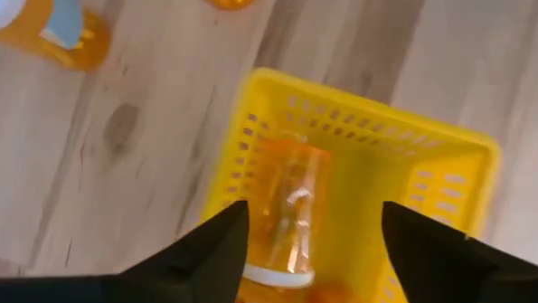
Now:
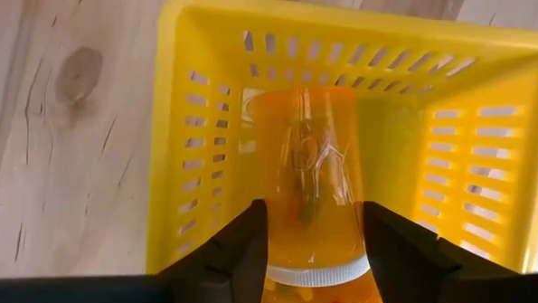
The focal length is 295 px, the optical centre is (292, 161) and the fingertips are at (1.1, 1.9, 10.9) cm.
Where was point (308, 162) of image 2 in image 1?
[288, 196]
